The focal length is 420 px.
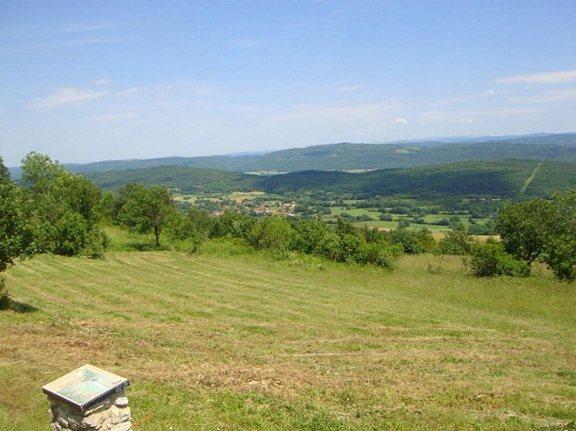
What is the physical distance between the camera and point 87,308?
18.3m

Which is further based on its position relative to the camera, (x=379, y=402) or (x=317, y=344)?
(x=317, y=344)

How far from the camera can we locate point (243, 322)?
17.5m

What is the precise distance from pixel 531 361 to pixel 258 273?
19.8 m

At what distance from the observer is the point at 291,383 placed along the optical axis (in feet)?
33.7

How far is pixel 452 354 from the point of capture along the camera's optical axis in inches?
548

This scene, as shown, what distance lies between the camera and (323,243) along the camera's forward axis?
123ft

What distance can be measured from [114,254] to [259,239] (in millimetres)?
13427

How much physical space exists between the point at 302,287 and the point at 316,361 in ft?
45.1

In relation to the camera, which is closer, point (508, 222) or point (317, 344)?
point (317, 344)

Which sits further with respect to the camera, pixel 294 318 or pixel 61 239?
pixel 61 239

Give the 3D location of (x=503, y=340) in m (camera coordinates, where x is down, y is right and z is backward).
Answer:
(4.77, 8.24, -16.28)

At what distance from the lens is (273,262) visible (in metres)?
35.6

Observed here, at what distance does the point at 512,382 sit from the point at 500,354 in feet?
11.7

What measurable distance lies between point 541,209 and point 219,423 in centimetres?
3279

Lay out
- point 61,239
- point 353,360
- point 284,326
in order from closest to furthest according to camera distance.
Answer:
point 353,360 → point 284,326 → point 61,239

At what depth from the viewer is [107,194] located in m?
59.7

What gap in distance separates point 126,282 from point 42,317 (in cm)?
879

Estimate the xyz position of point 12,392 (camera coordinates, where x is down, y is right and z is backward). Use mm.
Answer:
(3894, -6054, -9336)

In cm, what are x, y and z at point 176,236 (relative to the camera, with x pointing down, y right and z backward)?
(208, -1100, -4184)

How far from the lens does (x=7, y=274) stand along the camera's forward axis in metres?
24.9

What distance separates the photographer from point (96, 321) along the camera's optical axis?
1620 centimetres

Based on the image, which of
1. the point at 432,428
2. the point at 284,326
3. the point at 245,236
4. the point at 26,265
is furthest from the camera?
the point at 245,236
